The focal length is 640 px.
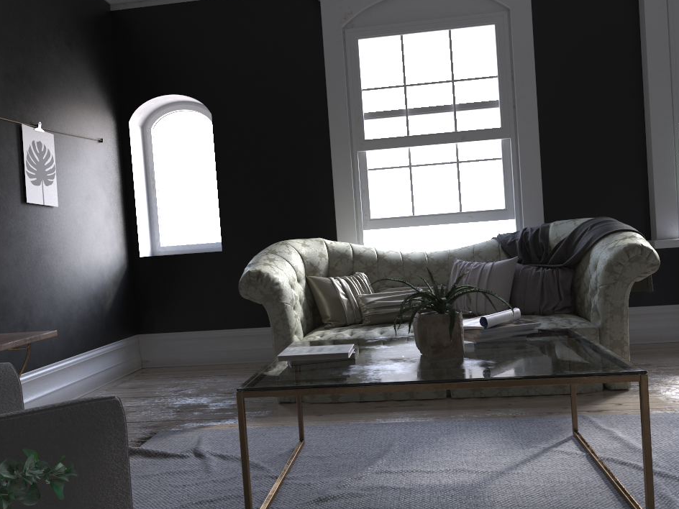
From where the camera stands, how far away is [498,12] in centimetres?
564

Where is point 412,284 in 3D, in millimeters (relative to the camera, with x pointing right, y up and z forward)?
(594, -243, 5179)

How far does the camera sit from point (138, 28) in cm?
616

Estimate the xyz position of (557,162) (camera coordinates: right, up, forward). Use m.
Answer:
(1.95, 0.82, 5.71)

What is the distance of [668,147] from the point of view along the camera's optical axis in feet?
17.9

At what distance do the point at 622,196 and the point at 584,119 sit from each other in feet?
2.50

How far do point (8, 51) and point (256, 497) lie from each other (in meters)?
3.67

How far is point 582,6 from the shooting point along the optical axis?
5.66 m

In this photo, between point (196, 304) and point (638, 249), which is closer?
point (638, 249)

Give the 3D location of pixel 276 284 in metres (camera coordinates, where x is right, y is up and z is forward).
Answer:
(-0.43, -0.21, 4.40)

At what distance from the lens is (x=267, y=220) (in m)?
6.05

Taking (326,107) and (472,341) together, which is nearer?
(472,341)

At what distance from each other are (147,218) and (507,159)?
140 inches

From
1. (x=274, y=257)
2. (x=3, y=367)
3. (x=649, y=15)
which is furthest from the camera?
(x=649, y=15)

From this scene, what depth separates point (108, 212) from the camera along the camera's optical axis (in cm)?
584

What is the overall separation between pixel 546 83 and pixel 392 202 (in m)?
1.72

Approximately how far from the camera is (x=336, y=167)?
19.1ft

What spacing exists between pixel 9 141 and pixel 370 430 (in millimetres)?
3185

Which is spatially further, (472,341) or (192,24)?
(192,24)

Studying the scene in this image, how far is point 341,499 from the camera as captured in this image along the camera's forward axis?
2647mm

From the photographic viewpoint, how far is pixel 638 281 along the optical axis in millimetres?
4483

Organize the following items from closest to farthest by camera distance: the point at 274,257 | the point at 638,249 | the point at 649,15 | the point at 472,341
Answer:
the point at 472,341, the point at 638,249, the point at 274,257, the point at 649,15

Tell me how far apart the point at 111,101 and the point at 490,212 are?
12.1ft
